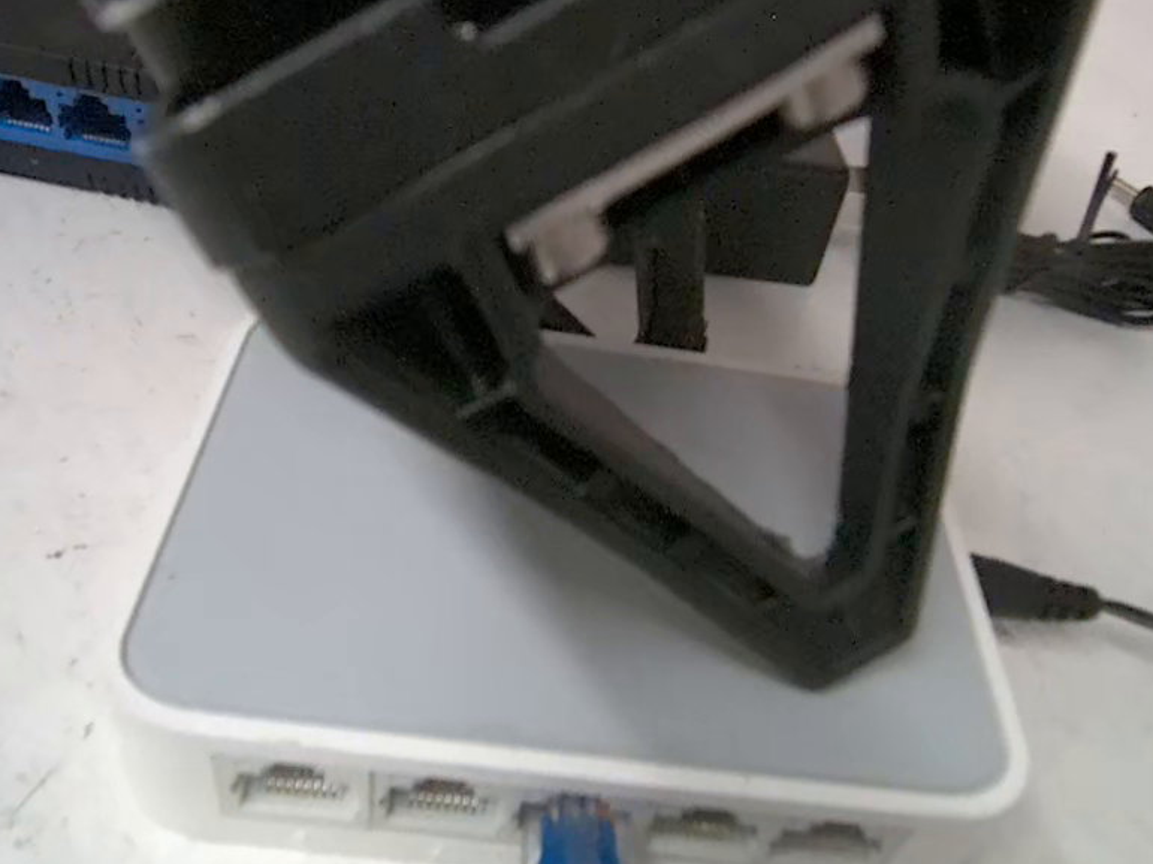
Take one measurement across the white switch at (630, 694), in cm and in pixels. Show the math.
Actual size ≈ 9.9 cm
Edges: (148, 562), (1015, 800)
Apparent size = √((1015 - 148)² + (800 - 562)²) = 899 px
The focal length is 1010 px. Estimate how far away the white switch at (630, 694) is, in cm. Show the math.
Depth = focal length × actual size / apparent size = 1010 × 9.9 / 899 = 11.1 cm
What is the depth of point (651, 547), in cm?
9.1
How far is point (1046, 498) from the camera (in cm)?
17.9
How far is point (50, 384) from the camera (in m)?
0.161
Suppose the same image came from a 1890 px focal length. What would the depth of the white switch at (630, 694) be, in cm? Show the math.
Depth = focal length × actual size / apparent size = 1890 × 9.9 / 899 = 20.8 cm
